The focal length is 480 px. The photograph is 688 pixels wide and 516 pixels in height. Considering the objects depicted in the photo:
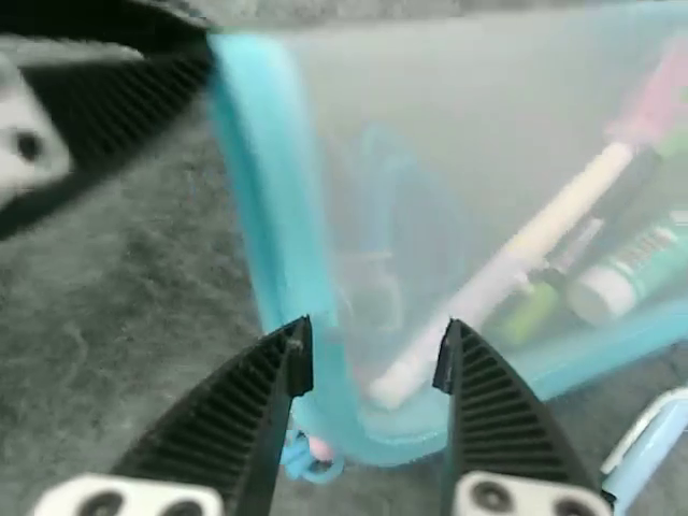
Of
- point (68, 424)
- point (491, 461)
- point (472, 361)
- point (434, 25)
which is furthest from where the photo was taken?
point (434, 25)

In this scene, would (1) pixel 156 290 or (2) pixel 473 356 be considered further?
(1) pixel 156 290

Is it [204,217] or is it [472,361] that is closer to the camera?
[472,361]

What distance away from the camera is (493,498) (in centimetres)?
7.4

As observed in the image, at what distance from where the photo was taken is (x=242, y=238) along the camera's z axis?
0.591 feet

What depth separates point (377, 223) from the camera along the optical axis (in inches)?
6.75

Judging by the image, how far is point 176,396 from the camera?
0.554 ft

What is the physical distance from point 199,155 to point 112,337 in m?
0.073

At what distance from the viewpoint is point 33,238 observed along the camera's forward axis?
0.172 metres

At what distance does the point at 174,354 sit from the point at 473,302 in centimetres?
10.9

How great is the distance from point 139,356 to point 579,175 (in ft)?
0.604

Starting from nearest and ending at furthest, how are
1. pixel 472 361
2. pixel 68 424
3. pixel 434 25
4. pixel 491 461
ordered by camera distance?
pixel 491 461 < pixel 472 361 < pixel 68 424 < pixel 434 25

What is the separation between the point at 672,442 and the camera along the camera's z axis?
0.188 m

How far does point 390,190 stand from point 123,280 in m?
0.101

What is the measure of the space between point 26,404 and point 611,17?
0.287 meters

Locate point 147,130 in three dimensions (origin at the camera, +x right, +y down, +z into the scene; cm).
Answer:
(-4.8, -3.0, 11.3)

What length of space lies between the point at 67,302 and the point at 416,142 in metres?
0.137

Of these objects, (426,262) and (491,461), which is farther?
(426,262)

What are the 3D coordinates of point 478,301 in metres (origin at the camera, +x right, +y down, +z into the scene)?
(0.047, 0.016, 0.180)

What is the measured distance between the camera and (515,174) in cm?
19.2

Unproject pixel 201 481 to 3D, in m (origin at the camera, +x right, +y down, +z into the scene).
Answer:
(-0.025, 0.036, 0.079)

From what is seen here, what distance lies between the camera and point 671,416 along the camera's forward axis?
0.623 feet

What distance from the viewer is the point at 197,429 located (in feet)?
0.295
